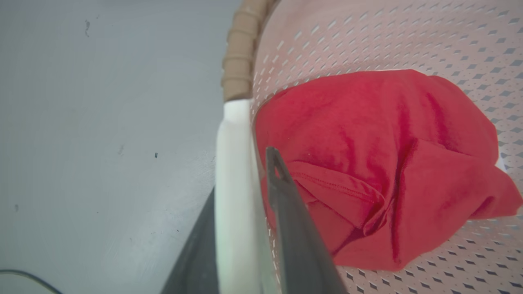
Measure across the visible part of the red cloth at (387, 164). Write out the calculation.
Actual size ≈ 18.5 cm
Endpoints: (344, 74), (429, 250)
Apparent size = √((429 − 344)² + (250 − 74)²) = 195 px
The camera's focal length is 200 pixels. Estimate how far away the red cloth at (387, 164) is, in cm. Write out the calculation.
Depth = focal length × actual size / apparent size = 200 × 18.5 / 195 = 19.0 cm
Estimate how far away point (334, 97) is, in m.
0.196
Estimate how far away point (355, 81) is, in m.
0.195
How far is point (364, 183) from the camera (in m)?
0.183
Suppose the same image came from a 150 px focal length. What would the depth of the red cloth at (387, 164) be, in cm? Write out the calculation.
Depth = focal length × actual size / apparent size = 150 × 18.5 / 195 = 14.2 cm
